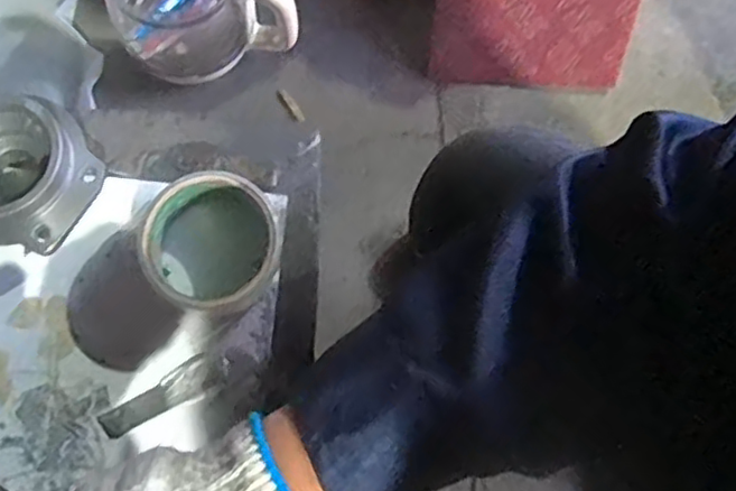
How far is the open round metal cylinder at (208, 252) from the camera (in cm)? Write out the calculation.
Opposite edges: (136, 243), (281, 243)
Real span ≈ 9.8 cm
Apparent span = 281 − 136 = 145 px
Focal length ≈ 710 px
Distance from the camera = focal length × real span ÷ apparent span = 710 × 9.8 ÷ 145 = 48.0 cm
